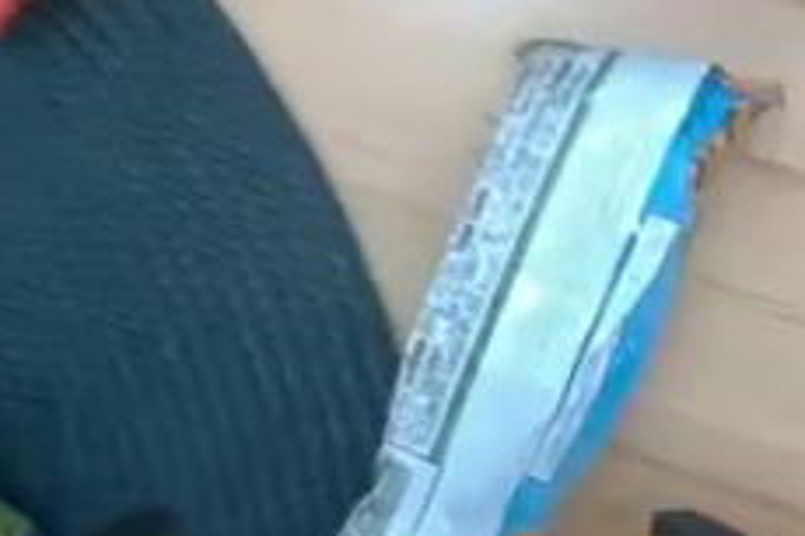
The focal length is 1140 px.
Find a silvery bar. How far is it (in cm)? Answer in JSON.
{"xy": [533, 387], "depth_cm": 16.8}
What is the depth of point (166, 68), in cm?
20.6
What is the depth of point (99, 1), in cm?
20.8
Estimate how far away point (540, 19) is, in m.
0.192
